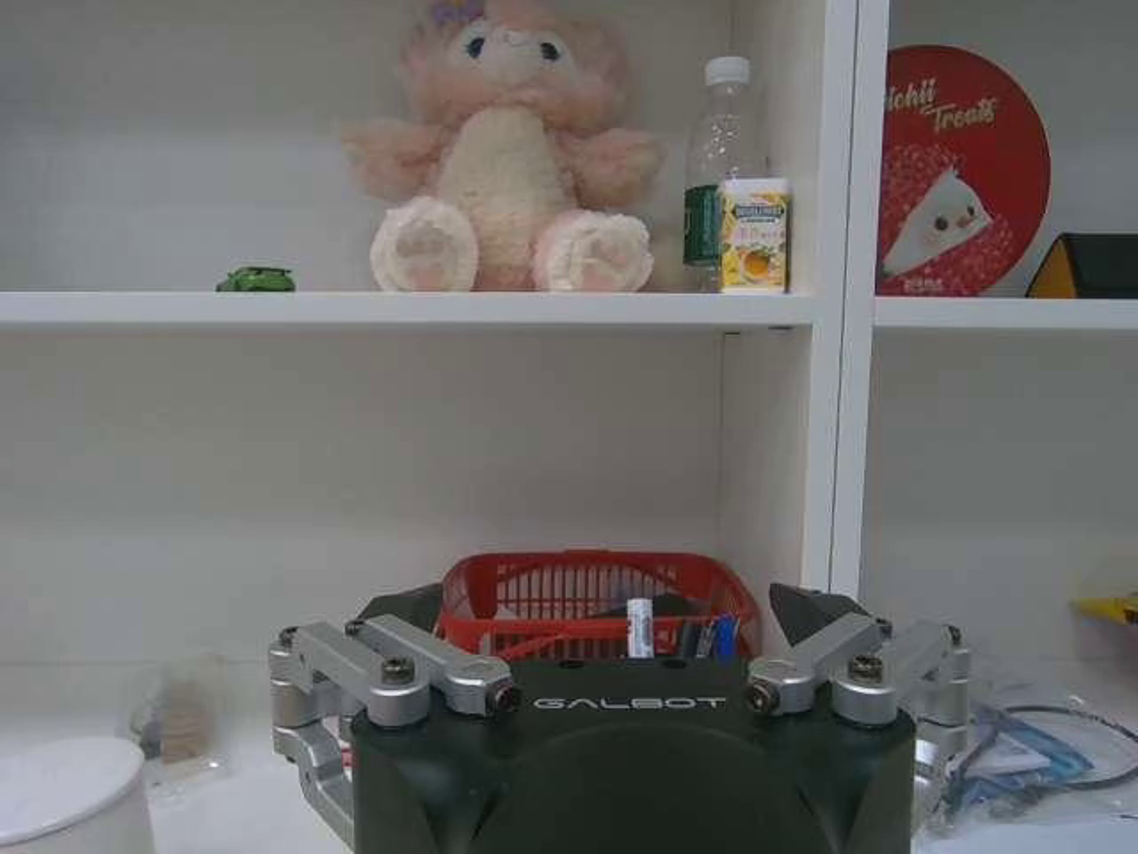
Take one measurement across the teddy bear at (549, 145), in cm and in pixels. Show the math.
Physical span ~ 24.6 cm
Edges: (345, 145), (660, 145)
Apparent span = 660 - 345 = 315 px
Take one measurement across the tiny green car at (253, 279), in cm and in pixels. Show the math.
Physical span ~ 4.5 cm
Edges: (226, 279), (290, 279)
Apparent span = 290 - 226 = 64 px
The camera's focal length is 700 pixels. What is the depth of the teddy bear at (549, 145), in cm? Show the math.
Distance from the camera = focal length * physical span / apparent span = 700 * 24.6 / 315 = 54.7 cm
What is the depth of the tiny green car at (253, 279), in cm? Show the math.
Distance from the camera = focal length * physical span / apparent span = 700 * 4.5 / 64 = 49.2 cm
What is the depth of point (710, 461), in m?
0.690
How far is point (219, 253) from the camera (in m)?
0.656
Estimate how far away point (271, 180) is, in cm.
64.9
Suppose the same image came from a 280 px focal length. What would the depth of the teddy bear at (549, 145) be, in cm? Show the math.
Distance from the camera = focal length * physical span / apparent span = 280 * 24.6 / 315 = 21.9 cm
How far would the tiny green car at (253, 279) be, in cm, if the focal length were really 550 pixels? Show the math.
Distance from the camera = focal length * physical span / apparent span = 550 * 4.5 / 64 = 38.7 cm
